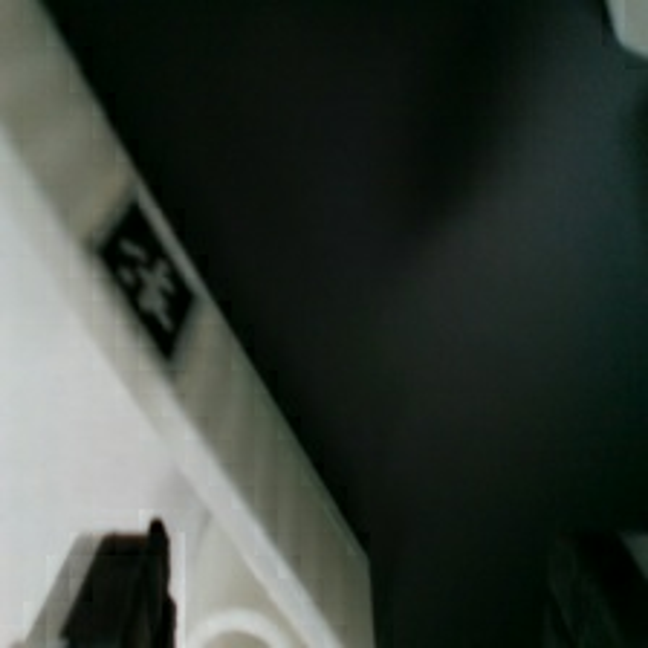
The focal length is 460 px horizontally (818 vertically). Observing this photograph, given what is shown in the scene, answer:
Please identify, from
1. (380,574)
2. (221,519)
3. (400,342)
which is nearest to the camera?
(221,519)

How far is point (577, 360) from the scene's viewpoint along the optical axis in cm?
13.0

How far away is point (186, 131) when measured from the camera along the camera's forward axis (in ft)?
0.365

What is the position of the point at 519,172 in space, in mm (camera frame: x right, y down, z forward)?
(48, -21, 116)

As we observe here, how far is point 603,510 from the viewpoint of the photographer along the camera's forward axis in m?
0.143

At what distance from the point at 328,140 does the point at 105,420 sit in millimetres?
78

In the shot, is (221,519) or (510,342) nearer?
(221,519)

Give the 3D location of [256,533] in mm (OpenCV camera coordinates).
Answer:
(-17, 28, 104)

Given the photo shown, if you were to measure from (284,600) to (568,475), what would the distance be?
8.9 centimetres

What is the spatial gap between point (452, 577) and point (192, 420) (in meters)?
0.093

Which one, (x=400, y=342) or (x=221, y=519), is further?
(x=400, y=342)

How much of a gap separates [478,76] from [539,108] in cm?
1.6

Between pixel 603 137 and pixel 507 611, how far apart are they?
90 mm

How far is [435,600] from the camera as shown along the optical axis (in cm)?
15.1

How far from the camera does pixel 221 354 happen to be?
0.116m

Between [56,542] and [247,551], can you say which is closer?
[247,551]

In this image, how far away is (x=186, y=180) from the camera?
0.114 m

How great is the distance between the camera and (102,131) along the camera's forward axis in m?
0.106

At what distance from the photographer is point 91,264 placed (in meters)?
0.089

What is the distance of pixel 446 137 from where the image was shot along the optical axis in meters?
0.113

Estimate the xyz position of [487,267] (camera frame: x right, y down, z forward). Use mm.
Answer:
(42, -8, 122)

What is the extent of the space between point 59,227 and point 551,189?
0.112 m

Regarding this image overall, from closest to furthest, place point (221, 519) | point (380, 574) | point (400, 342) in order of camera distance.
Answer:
1. point (221, 519)
2. point (400, 342)
3. point (380, 574)
